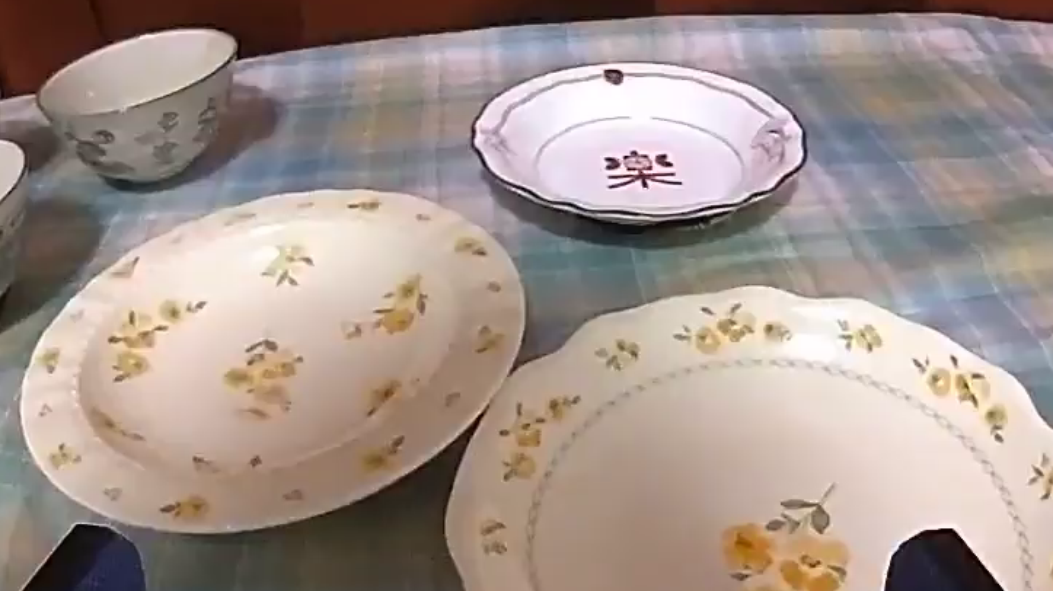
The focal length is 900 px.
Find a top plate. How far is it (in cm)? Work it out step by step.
Location: (628, 146)
Endpoints: (474, 144), (804, 144)
Span in pixels = 804 − 474 = 330 px
True span ≈ 17.3 cm
Distance from the camera = focal length × true span / span in pixels = 900 × 17.3 / 330 = 47.2 cm
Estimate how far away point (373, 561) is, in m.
0.292
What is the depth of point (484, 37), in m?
0.638
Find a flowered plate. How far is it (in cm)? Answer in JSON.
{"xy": [683, 507], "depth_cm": 29.5}
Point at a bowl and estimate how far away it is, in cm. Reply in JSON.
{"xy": [142, 140], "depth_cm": 46.0}
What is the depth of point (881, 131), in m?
0.525
